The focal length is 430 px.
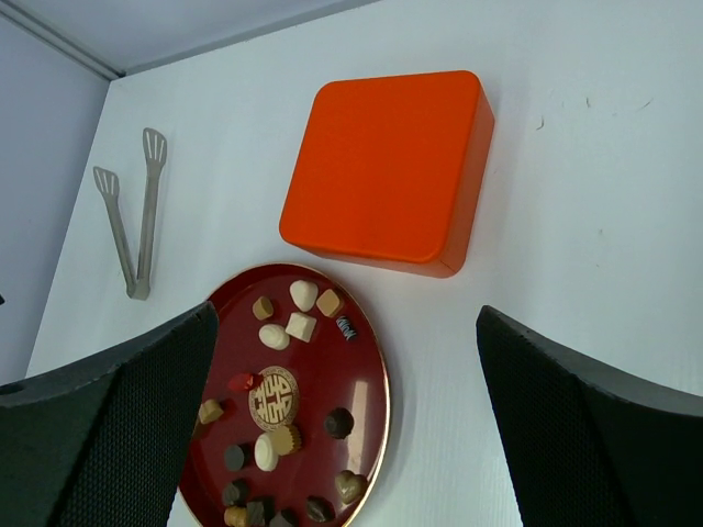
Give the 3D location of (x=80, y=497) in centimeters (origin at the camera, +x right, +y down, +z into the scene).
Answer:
(-4.9, 4.2, 7.7)

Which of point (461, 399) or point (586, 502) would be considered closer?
point (586, 502)

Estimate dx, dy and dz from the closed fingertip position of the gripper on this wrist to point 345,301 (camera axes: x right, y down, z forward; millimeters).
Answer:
(-5, 22, 304)

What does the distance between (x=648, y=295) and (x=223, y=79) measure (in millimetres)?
629

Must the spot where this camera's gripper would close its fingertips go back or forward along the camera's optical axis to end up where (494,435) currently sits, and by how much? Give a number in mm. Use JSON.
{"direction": "forward", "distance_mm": 212}

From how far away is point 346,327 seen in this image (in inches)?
17.39

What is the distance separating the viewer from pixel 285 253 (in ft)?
1.706

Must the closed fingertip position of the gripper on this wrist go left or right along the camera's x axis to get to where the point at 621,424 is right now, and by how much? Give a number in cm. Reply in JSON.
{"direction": "right", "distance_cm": 4.7}

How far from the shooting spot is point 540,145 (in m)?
0.400

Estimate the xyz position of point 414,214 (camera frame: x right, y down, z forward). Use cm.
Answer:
(5.3, -4.2, 37.4)

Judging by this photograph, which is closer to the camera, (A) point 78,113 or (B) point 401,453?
(B) point 401,453

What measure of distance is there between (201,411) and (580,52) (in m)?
0.546

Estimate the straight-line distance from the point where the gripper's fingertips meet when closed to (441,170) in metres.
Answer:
0.256

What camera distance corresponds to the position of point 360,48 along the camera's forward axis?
54.0 cm

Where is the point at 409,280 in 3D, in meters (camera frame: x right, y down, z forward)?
(0.056, 0.018, 0.433)

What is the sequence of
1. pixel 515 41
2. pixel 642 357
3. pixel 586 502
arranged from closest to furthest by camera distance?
1. pixel 586 502
2. pixel 642 357
3. pixel 515 41

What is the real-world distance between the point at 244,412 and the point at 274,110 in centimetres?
39.5

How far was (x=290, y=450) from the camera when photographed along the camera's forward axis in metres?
0.428

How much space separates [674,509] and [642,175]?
1.200ft

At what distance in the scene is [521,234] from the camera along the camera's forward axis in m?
0.390

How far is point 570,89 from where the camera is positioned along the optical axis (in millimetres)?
400

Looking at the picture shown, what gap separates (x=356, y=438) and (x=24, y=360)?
69.6cm

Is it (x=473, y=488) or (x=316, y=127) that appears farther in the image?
(x=316, y=127)

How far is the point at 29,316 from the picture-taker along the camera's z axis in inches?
30.43

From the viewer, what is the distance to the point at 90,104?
2.758ft

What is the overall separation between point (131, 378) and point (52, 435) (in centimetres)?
2.4

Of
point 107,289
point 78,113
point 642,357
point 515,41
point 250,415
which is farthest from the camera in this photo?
point 78,113
